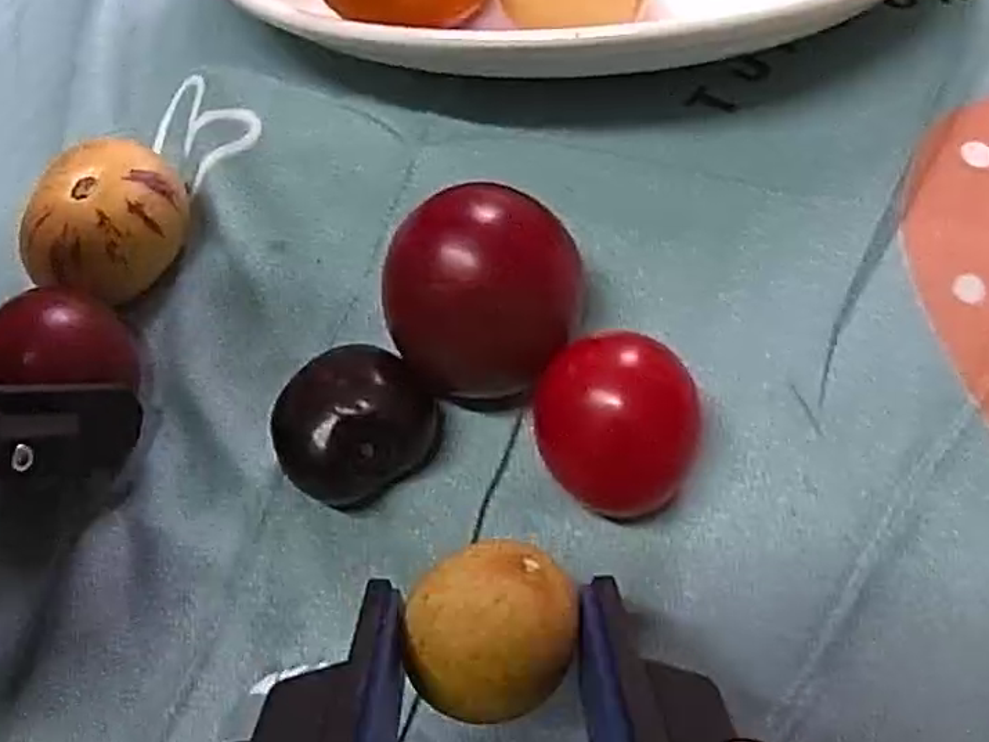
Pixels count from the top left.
### Looking at the red tomato located at (x=618, y=402), how wide is it? Round it.
about 1in

### So how far away from us is the black plum located at (x=357, y=420) in this picture? Round it.
about 6in

### Give me the depth of the red tomato located at (x=618, y=402). Round it.
about 6in

